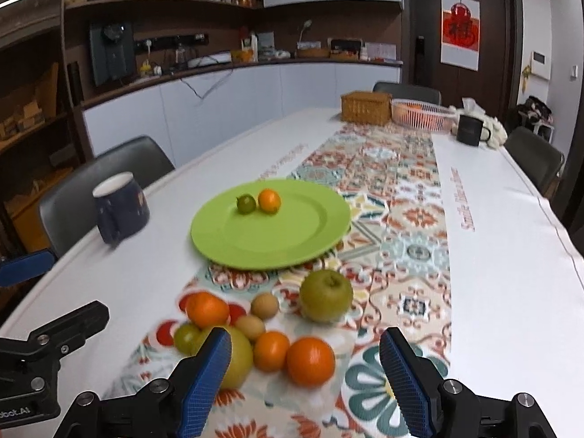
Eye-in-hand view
Q1. Would pulling the orange at 310,357 toward the dark blue mug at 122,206 mean dragging it to the right in the image?
A1. no

Q2. Which one would be too big for the other's tight-fitting case, the orange at 310,357 or the dark blue mug?
A2. the dark blue mug

Q3. If something moved straight from the lens to each object at the same pace, which trip, to the orange at 310,357 or the dark blue mug, would be quicker?
A3. the orange

Q4. If a camera's view just spans the orange at 310,357, would the dark blue mug at that same distance fit inside it too?
A4. no

Q5. A horizontal scan of the image sees the dark blue mug before the orange at 310,357. At which edge, right or left, does the scan finish?
A5. right

Q6. Suppose a depth sensor's output is colored so far things are bright and near things are dark. Which of the dark blue mug or the orange at 310,357 shows up darker?
A6. the orange

